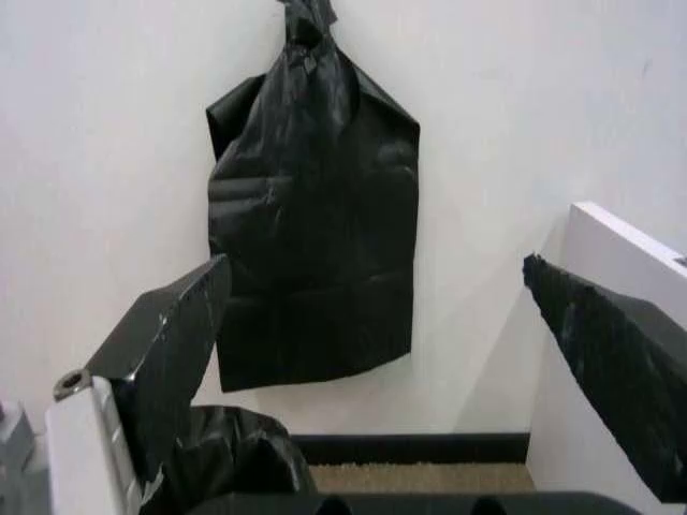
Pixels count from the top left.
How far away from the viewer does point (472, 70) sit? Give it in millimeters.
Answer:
Around 418 mm.
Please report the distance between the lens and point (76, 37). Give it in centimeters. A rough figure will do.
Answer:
Depth: 45 cm.
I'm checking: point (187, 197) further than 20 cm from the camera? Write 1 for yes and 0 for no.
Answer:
1
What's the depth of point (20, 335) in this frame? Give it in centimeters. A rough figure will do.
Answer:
I'd say 57 cm.
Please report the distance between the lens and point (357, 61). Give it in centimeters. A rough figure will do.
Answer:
The depth is 43 cm.
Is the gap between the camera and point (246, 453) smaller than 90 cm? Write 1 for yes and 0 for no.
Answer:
1
